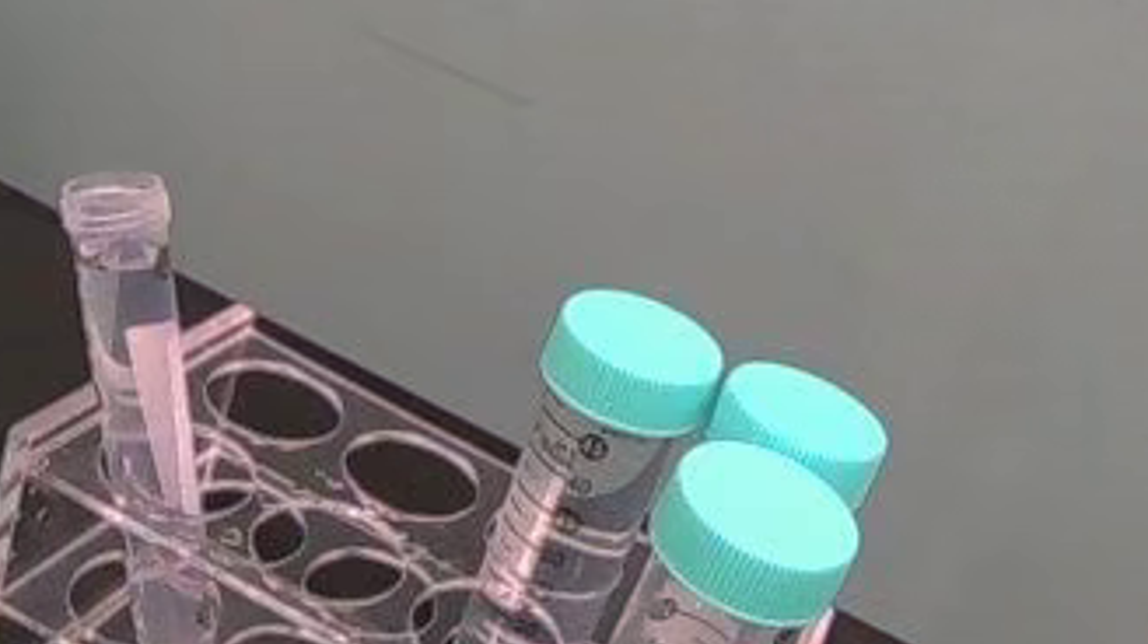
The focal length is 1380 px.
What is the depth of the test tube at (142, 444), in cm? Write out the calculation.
Real size ≈ 1.6 cm
Opposite edges: (104, 451), (190, 437)
Size in the image = √((190 − 104)² + (451 − 437)²) = 87 px
Distance from the camera = focal length × real size / size in the image = 1380 × 1.6 / 87 = 25.4 cm
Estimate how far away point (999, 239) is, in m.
0.725
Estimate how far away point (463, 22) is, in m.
0.773
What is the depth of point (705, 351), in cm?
27.1
